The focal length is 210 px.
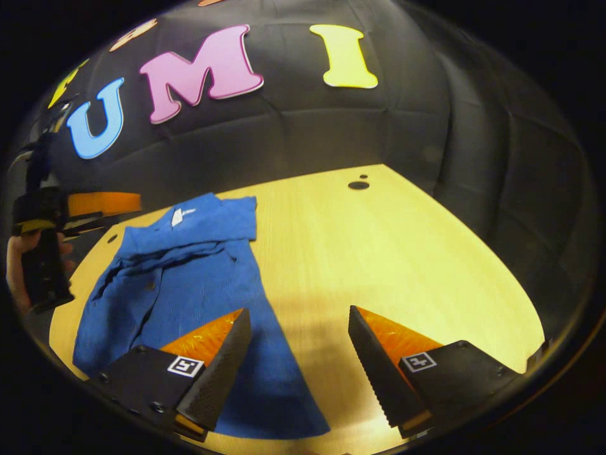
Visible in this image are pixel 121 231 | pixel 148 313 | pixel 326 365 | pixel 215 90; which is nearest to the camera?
pixel 326 365

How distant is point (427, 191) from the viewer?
71.8 cm

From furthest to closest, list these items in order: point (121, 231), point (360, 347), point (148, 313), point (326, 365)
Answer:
1. point (121, 231)
2. point (148, 313)
3. point (326, 365)
4. point (360, 347)

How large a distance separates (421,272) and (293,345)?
0.625ft

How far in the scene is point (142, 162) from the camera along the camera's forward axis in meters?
0.474

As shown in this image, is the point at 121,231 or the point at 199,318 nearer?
the point at 199,318

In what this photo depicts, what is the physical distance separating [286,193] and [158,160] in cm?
43.5

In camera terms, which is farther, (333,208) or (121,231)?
(121,231)

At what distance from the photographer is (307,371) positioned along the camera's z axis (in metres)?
0.149

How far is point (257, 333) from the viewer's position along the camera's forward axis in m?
0.186

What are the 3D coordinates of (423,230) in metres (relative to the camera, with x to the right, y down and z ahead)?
(0.203, 0.005, 0.299)

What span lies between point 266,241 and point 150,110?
0.563 metres

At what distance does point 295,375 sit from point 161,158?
0.685m

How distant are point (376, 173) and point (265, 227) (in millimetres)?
373

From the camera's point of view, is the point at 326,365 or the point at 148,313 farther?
the point at 148,313

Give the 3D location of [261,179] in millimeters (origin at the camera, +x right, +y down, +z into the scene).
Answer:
(-127, -169, 606)

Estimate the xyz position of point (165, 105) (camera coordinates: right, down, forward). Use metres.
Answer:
(-0.380, -0.396, 0.365)

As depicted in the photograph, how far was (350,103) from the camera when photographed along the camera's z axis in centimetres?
45.5

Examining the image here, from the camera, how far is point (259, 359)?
0.516 ft

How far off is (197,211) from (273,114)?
1.166 ft

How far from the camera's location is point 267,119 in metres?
0.468

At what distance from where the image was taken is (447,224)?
29.9 cm

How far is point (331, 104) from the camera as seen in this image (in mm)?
455
